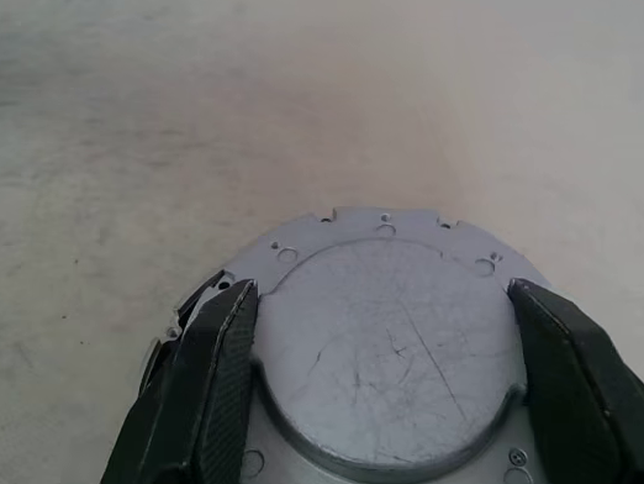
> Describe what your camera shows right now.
A round, grey, metallic-looking object with a raised circular top is in the lower part of the view, with a dark gripper finger on either side of it. Behind it is a plain, pale surface with a few faint smudges and small dark specks.
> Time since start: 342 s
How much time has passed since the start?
342 s have passed since the start.
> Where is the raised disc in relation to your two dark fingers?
The raised disc is between the two dark fingers.
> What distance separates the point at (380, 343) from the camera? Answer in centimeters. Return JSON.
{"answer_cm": 9.6}
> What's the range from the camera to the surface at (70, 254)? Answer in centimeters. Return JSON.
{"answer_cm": 15.5}
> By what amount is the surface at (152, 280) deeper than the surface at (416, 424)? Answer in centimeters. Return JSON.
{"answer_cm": 6.5}
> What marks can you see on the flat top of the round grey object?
Thin dark scratches
